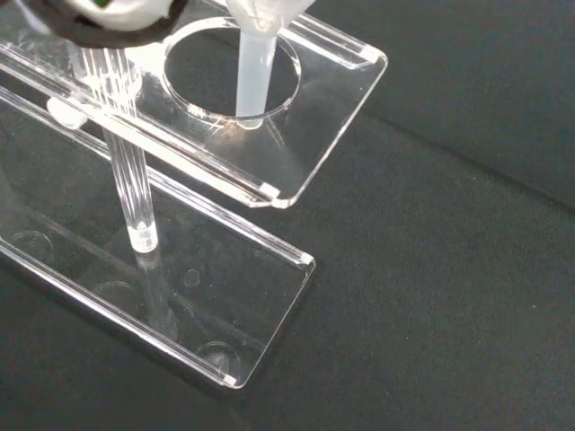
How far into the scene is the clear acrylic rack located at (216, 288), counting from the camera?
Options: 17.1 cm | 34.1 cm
34.1 cm
